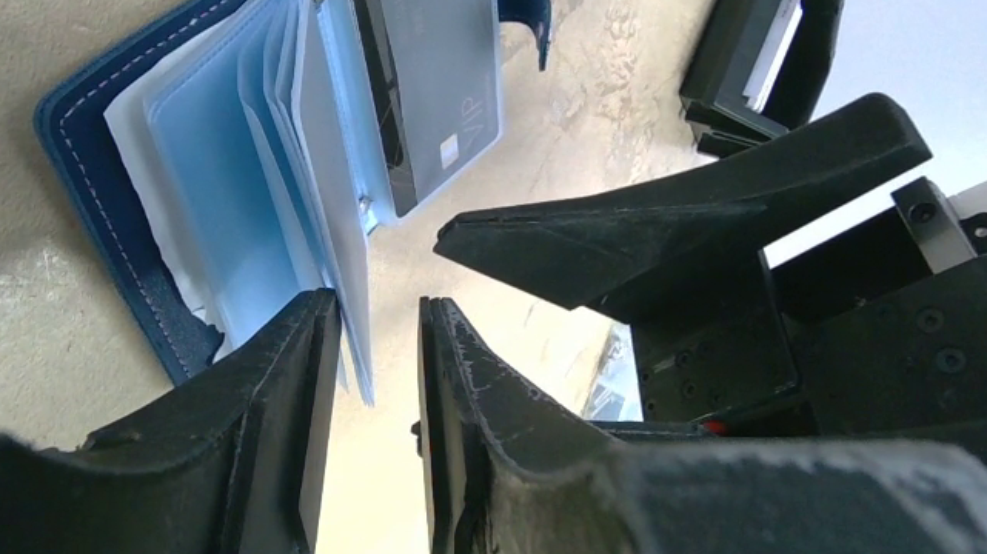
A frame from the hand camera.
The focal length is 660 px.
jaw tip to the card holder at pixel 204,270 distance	4.6cm.
